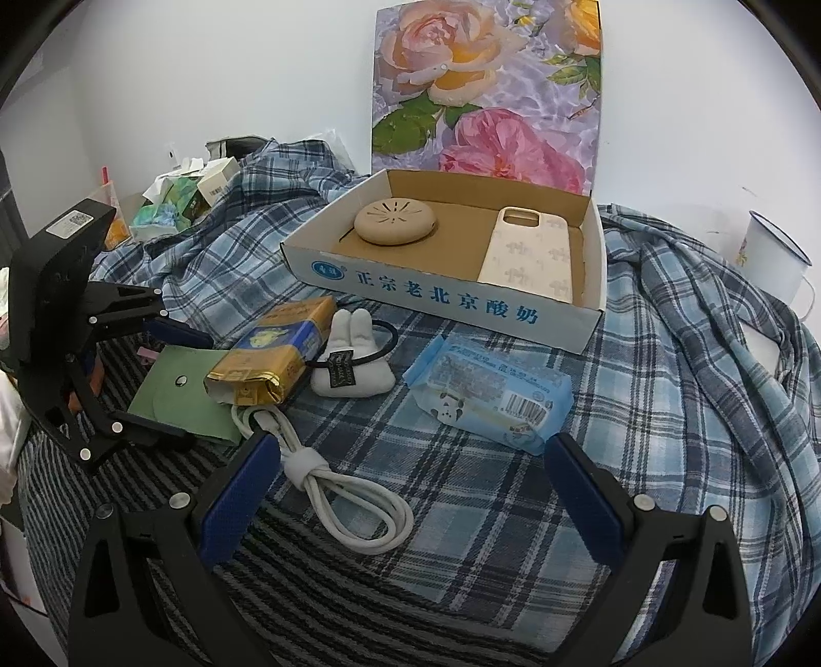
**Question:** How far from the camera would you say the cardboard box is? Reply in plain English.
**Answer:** 7.9 inches or so.

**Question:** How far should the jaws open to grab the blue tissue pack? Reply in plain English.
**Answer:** I'd estimate 1.7 inches.

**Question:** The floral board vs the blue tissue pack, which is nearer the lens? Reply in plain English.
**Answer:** The blue tissue pack is closer to the camera.

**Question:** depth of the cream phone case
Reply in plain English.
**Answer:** It's 9.5 inches away.

